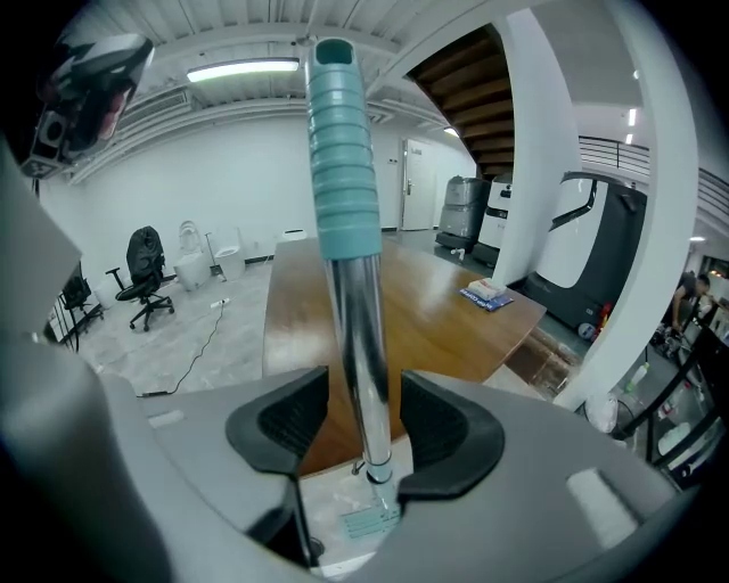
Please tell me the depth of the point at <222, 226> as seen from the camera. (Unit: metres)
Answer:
I'd say 2.306 metres.
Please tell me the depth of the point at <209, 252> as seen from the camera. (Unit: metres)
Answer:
I'd say 2.287 metres.
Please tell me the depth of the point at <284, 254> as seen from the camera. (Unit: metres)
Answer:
I'd say 0.681 metres.
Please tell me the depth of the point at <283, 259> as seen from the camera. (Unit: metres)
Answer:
I'd say 0.623 metres.
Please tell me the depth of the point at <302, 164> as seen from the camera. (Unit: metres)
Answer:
I'd say 2.456 metres.
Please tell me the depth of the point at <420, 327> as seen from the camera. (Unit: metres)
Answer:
I'd say 0.283 metres.
